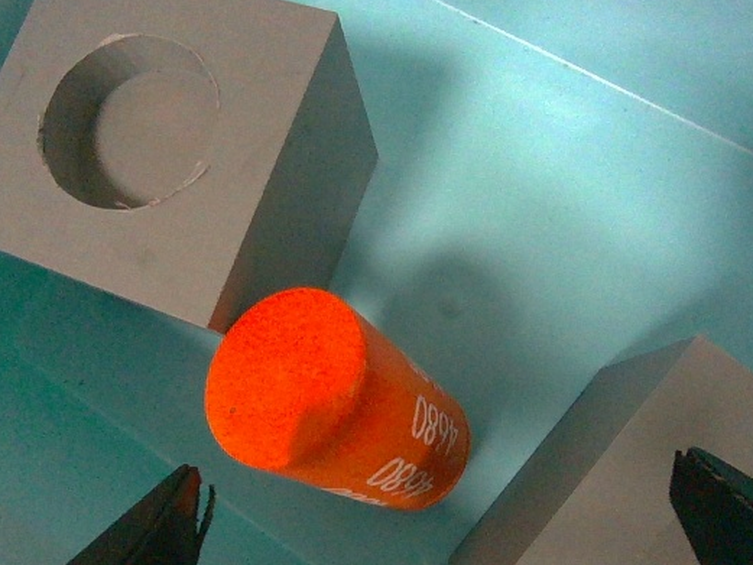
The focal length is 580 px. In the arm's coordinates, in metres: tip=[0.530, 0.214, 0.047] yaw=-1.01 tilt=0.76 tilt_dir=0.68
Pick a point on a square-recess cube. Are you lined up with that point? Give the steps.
Square-recess cube: pixel (627, 509)
Spot straight below the gripper: (418, 471)
Offset right in the picture ≈ 0.046 m
Offset up in the picture ≈ -0.008 m
Picture right, in the arm's axes = (cos(yaw), sin(yaw)) = (cos(-1.01), sin(-1.01)) = (0.532, -0.847)
Picture up, in the arm's axes = (-sin(yaw), cos(yaw)) = (0.847, 0.532)
Move = offset right × picture right + offset up × picture up = 0.046 × (0.532, -0.847) + (-0.008) × (0.847, 0.532) = (0.018, -0.043) m
Target = tip + move = (0.530, 0.214) + (0.018, -0.043) = (0.548, 0.171) m
Distance to move = √(0.018² + (-0.043)²) = 0.047 m
Lined up (within 0.02 m)? 0.047 ≥ 0.02, so no
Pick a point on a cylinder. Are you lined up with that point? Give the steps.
Cylinder: pixel (331, 406)
Spot straight below the gripper: (418, 471)
Offset right in the picture ≈ -0.016 m
Offset up in the picture ≈ 0.011 m
Picture right, in the arm's axes = (cos(yaw), sin(yaw)) = (cos(-1.01), sin(-1.01)) = (0.532, -0.847)
Picture up, in the arm's axes = (-sin(yaw), cos(yaw)) = (0.847, 0.532)
Move = offset right × picture right + offset up × picture up = -0.016 × (0.532, -0.847) + 0.011 × (0.847, 0.532) = (0.001, 0.019) m
Target = tip + move = (0.530, 0.214) + (0.001, 0.019) = (0.531, 0.233) m
Distance to move = √(0.001² + 0.019²) = 0.019 m
Lined up (within 0.02 m)? 0.019 < 0.02, so yes
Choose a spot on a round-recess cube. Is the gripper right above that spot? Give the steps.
Round-recess cube: pixel (166, 148)
Spot straight below the gripper: (418, 471)
Offset right in the picture ≈ -0.071 m
Offset up in the picture ≈ 0.090 m
Picture right, in the arm's axes = (cos(yaw), sin(yaw)) = (cos(-1.01), sin(-1.01)) = (0.532, -0.847)
Picture up, in the arm's axes = (-sin(yaw), cos(yaw)) = (0.847, 0.532)
Move = offset right × picture right + offset up × picture up = -0.071 × (0.532, -0.847) + 0.090 × (0.847, 0.532) = (0.038, 0.108) m
Target = tip + move = (0.530, 0.214) + (0.038, 0.108) = (0.568, 0.322) m
Distance to move = √(0.038² + 0.108²) = 0.114 m
Lined up (within 0.02 m)? 0.114 ≥ 0.02, so no
